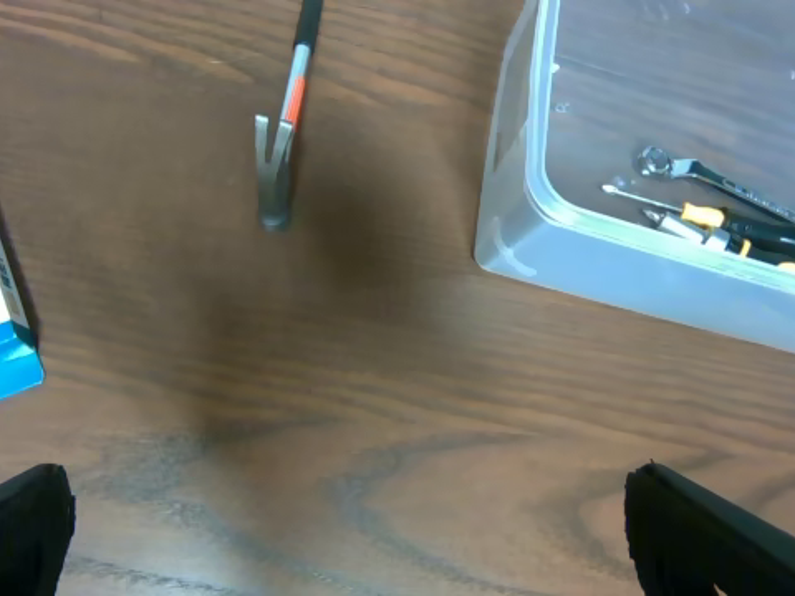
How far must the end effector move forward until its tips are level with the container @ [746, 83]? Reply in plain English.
Along the tool axis, the container @ [746, 83] sits beyond the tool tip by 32.5 centimetres.
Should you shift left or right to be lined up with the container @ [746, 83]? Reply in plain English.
In the photo, the container @ [746, 83] is found to the right of the gripper.
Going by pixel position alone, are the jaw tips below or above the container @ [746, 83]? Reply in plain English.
The jaw tips appear below the container @ [746, 83] in the image.
